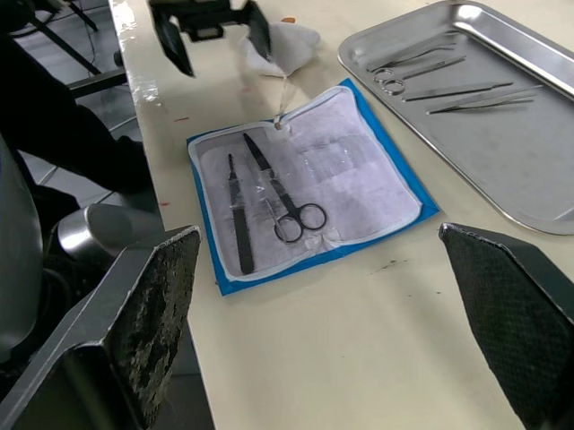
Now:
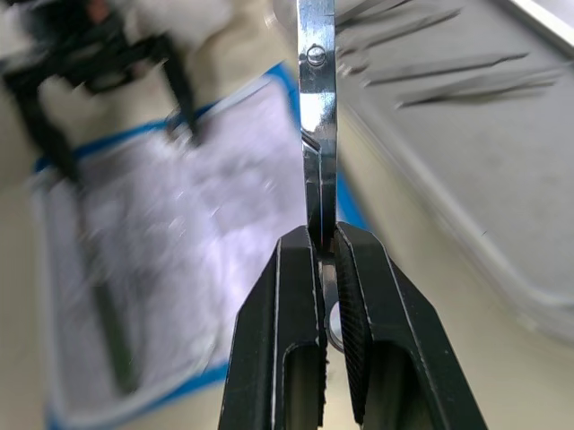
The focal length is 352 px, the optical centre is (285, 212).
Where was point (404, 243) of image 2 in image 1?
[436, 187]
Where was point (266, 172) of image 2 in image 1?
[344, 144]
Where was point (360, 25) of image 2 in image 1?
[398, 66]
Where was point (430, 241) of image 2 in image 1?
[454, 186]
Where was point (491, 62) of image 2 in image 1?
[487, 87]
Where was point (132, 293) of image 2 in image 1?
[263, 211]
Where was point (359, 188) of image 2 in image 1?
[405, 156]
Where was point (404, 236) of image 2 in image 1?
[437, 183]
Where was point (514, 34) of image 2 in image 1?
[502, 72]
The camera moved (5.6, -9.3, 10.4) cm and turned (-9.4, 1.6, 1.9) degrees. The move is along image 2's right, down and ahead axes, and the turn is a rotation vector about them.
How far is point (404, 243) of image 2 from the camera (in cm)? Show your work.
Match in image 1: (436, 187)
Lens distortion: small
Corrected for the turn = (436, 187) rotated by (9.4, -1.6, -1.9) degrees = (426, 123)
Parallax in y = 123 − 243 = -120 px
Pixels from centre = 123 − 212 = -89 px
Depth = (focal length × move down − pixels from centre × move ahead) / parallax = (352 × (-9.3) − (-89) × 10.4) / (-120) = (-3273.6 − (-925.6)) / (-120) = -2348 / (-120) = 19.6 cm
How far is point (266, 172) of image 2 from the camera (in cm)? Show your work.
Match in image 1: (344, 144)
Lens distortion: small
Corrected for the turn = (344, 144) rotated by (9.4, -1.6, -1.9) degrees = (333, 80)
Parallax in y = 80 − 172 = -92 px
Pixels from centre = 80 − 212 = -132 px
Depth = (focal length × move down − pixels from centre × move ahead) / parallax = (352 × (-9.3) − (-132) × 10.4) / (-92) = (-3273.6 − (-1372.8)) / (-92) = -1900.8 / (-92) = 20.7 cm
